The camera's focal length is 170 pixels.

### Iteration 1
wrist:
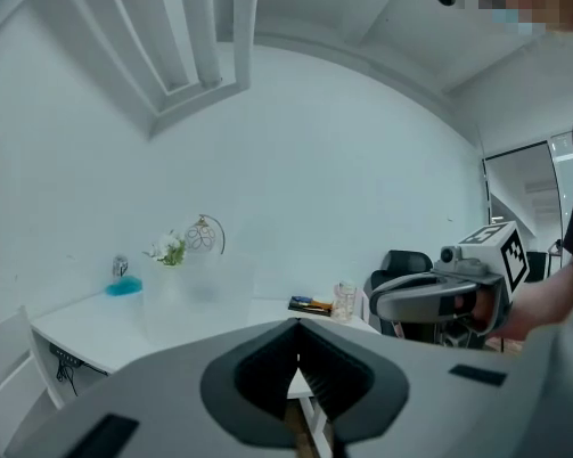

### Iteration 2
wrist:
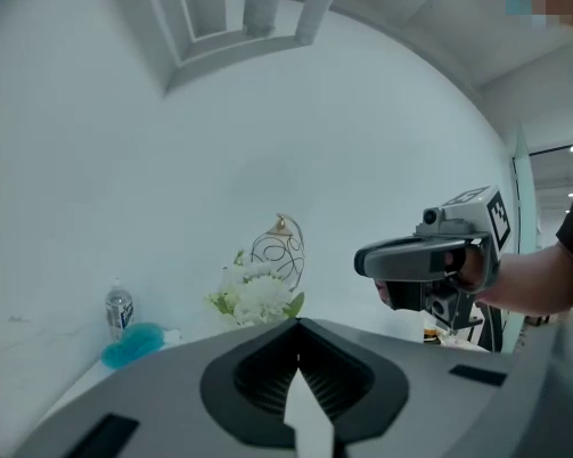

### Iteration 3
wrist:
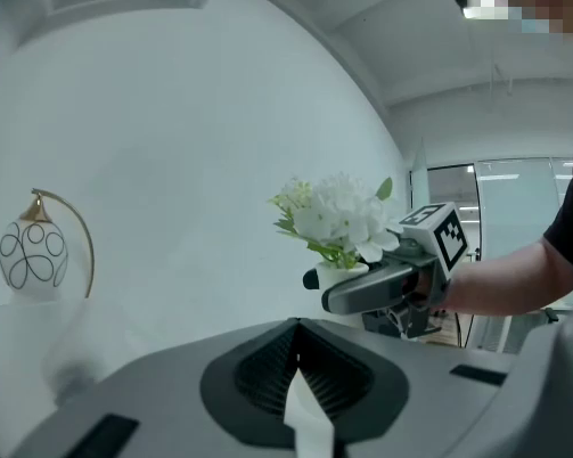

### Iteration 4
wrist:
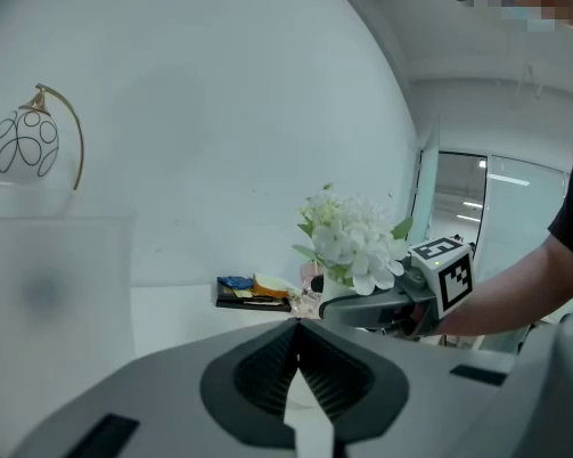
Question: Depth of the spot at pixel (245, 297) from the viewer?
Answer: Approximately 42.5 centimeters.

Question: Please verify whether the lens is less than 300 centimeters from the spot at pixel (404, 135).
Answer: Yes

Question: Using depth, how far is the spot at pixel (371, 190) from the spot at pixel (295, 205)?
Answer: Around 70.2 centimeters, point to point.

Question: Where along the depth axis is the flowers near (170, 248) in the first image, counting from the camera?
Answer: Around 48.6 centimeters.

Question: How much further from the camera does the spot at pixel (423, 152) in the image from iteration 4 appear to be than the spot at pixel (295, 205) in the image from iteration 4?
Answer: 112.0 centimeters.

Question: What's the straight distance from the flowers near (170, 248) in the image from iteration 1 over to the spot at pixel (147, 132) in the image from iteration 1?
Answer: Approximately 79.7 centimeters.

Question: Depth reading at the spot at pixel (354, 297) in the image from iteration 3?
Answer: That's 13.8 centimeters.

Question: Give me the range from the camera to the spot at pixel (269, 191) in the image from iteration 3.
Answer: 57.6 centimeters from the camera.

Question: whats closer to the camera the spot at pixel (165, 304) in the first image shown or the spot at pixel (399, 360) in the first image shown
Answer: The spot at pixel (399, 360) in the first image shown.

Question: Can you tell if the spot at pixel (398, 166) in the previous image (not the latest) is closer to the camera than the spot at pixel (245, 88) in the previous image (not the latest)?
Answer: No

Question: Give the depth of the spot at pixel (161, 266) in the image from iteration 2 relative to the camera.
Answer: 46.5 centimeters, roughly.

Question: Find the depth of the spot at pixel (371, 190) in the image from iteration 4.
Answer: I'd say 107.7 centimeters.

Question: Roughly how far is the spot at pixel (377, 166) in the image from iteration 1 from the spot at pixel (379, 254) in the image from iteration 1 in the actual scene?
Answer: Looks like 57.7 centimeters.

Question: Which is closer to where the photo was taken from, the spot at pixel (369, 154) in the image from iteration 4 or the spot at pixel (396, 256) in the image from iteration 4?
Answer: The spot at pixel (396, 256) in the image from iteration 4 is the nearer one.

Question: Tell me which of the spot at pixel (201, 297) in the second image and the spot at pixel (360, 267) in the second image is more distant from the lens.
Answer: The spot at pixel (201, 297) in the second image, it's more distant.

